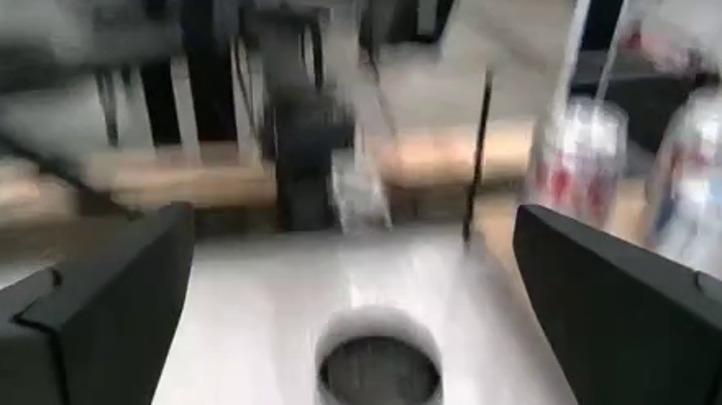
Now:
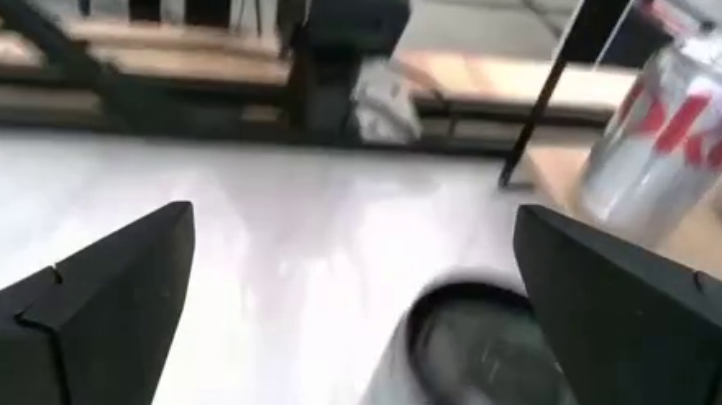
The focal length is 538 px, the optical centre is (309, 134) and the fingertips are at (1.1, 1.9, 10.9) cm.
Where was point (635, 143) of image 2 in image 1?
[537, 200]
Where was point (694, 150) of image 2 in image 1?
[577, 197]
